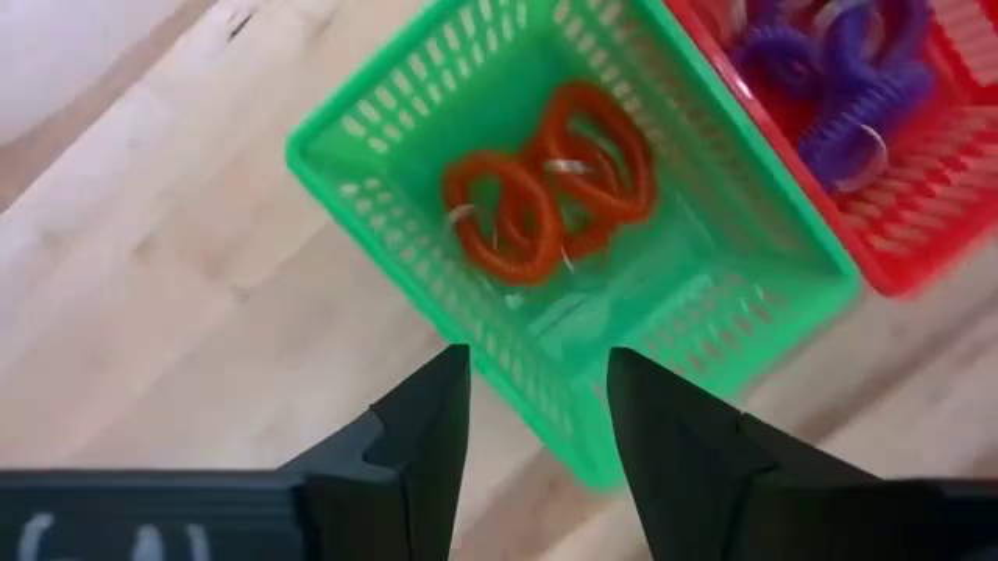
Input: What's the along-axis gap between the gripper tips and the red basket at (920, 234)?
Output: 7.3 centimeters
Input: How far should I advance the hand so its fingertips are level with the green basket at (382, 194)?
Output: 8.7 centimeters
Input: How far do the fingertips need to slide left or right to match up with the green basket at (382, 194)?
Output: 5.4 centimeters to the left
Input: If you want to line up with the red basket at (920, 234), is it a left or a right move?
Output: right
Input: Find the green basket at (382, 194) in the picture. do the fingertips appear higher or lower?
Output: lower
